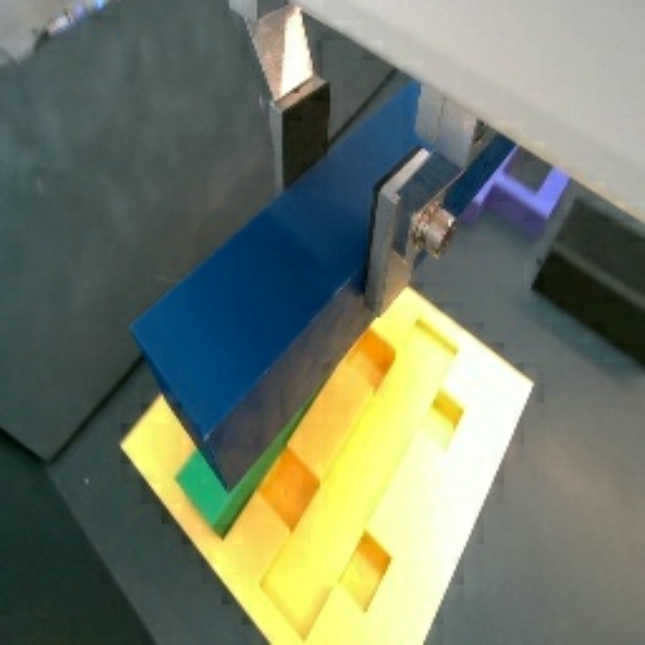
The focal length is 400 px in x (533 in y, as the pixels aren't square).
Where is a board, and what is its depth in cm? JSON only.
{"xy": [467, 479], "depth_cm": 28.3}
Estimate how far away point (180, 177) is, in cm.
39.6
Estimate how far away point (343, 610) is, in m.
0.252
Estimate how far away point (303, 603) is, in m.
0.262
